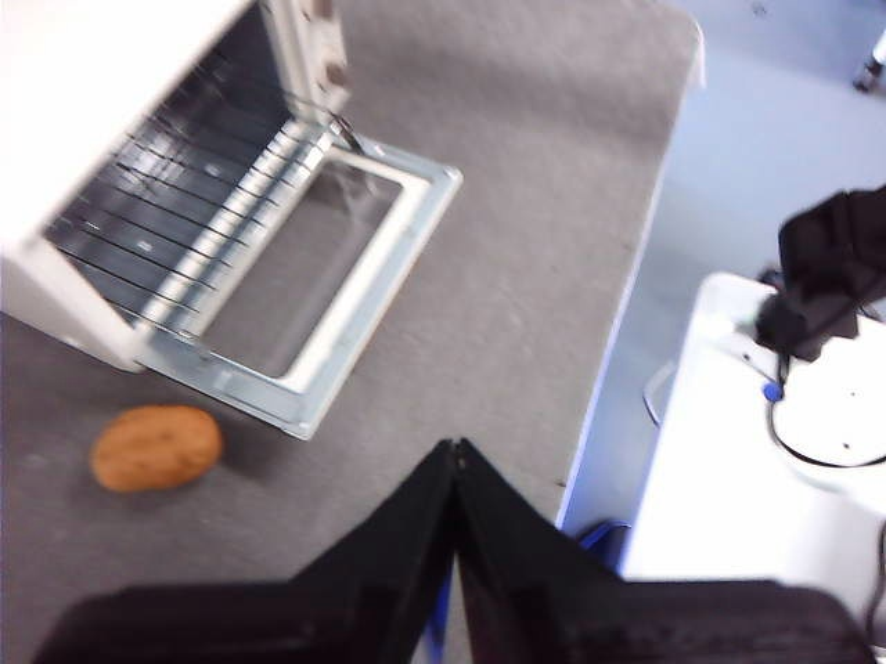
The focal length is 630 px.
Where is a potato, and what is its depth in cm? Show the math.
Position in the image: (157, 446)
Endpoints: (152, 404), (158, 490)
Size in the image = √((158 − 152)² + (490 − 404)²) = 86 px
Actual size ≈ 6.6 cm
Depth = focal length × actual size / size in the image = 630 × 6.6 / 86 = 48.3 cm
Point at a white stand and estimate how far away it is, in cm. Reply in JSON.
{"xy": [748, 458], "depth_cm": 52.5}
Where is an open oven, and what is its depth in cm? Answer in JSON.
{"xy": [83, 71], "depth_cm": 42.6}
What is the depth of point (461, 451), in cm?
12.3
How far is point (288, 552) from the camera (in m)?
0.49
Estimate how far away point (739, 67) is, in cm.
188.8
